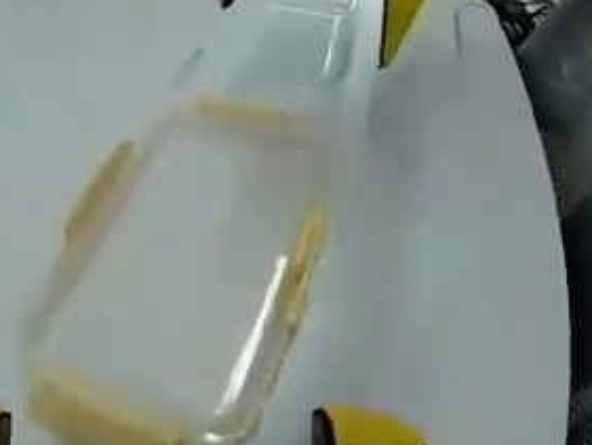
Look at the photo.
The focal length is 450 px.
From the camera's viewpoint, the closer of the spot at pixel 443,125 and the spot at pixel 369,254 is the spot at pixel 369,254.
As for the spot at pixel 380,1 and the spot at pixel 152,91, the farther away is the spot at pixel 380,1.
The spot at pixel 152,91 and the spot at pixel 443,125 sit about 19.2 cm from each other.
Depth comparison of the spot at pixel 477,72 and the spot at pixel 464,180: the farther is the spot at pixel 477,72.
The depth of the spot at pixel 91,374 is 16.5 cm.
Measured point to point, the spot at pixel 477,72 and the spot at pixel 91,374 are 33.0 cm apart.
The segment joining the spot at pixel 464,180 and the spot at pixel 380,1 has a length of 22.1 cm.
